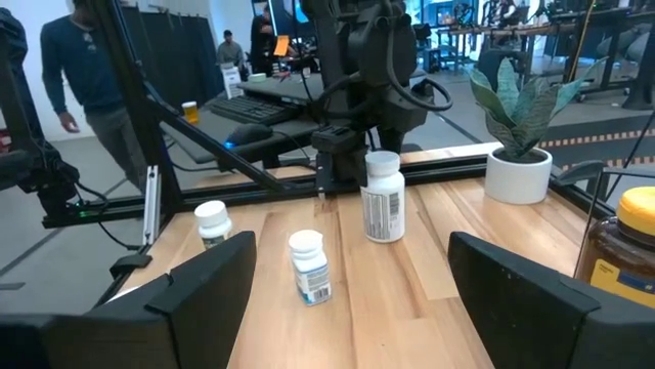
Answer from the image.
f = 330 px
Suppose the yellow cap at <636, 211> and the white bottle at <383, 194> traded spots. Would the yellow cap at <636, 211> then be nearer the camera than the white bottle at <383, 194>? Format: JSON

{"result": "no"}

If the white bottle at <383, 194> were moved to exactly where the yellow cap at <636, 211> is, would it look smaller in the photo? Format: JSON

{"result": "no"}

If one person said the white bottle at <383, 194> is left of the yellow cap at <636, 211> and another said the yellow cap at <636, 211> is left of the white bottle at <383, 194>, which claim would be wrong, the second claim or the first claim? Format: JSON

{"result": "the second claim"}

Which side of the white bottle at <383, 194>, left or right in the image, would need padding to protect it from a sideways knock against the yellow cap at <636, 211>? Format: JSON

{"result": "right"}

